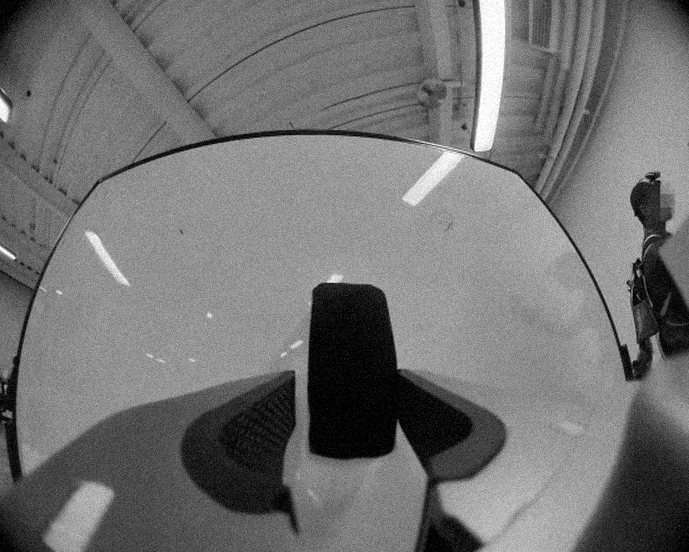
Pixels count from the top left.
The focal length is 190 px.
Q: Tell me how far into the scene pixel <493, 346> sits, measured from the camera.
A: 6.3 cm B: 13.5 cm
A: B: 13.5 cm
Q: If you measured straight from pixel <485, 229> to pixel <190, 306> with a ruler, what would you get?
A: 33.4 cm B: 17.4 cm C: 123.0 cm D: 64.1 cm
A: A: 33.4 cm
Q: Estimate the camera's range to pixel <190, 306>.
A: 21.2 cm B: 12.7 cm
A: B: 12.7 cm
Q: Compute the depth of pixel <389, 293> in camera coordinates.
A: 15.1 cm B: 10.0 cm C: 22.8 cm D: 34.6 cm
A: A: 15.1 cm
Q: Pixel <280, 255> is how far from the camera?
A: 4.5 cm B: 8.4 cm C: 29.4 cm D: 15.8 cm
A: D: 15.8 cm
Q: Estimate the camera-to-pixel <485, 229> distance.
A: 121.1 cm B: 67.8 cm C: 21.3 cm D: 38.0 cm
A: C: 21.3 cm
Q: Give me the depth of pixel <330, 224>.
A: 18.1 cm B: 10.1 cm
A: A: 18.1 cm
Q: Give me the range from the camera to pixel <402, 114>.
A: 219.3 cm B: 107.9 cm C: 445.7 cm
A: B: 107.9 cm
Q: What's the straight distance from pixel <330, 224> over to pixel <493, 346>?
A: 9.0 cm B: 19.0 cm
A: B: 19.0 cm
